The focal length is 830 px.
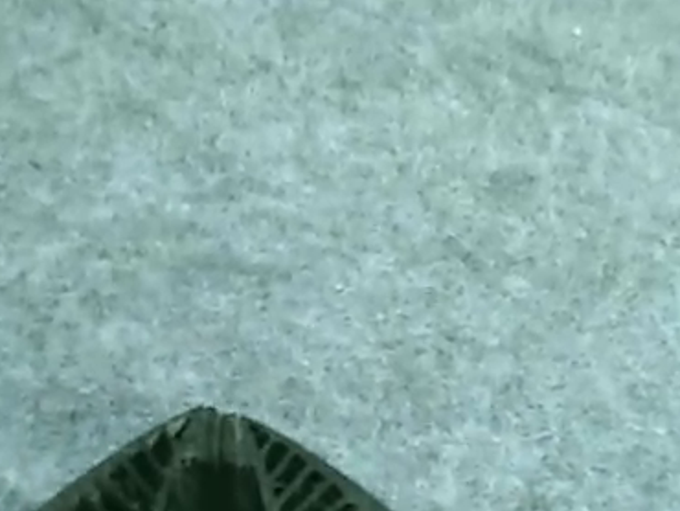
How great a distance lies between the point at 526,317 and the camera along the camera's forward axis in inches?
6.49

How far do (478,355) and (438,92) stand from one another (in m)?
0.054

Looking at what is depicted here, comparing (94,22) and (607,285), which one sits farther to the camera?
(607,285)

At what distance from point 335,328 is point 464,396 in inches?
1.10

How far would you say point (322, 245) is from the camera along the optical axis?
0.154m

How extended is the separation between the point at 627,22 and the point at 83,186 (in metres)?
0.125

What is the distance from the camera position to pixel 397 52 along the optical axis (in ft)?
0.557

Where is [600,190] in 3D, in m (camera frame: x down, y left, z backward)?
(-0.014, -0.054, -0.178)

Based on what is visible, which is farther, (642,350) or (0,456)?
(642,350)

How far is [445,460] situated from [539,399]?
0.076 ft

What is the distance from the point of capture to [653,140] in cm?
18.6

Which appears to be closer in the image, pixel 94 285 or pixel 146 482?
pixel 146 482

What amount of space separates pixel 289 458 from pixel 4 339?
5.3 centimetres

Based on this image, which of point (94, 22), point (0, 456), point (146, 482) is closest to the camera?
point (146, 482)

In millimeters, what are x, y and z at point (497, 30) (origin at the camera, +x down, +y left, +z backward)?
(-47, -33, -179)

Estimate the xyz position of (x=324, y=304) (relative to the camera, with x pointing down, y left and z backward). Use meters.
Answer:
(0.009, 0.003, -0.151)

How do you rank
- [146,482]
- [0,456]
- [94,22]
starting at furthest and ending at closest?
[94,22]
[0,456]
[146,482]

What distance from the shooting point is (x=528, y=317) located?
0.165 meters

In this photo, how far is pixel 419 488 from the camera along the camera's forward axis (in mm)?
149

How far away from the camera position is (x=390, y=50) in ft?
0.556

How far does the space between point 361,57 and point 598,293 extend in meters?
0.067

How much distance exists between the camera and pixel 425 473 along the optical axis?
0.493ft

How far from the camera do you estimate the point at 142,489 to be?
0.105m
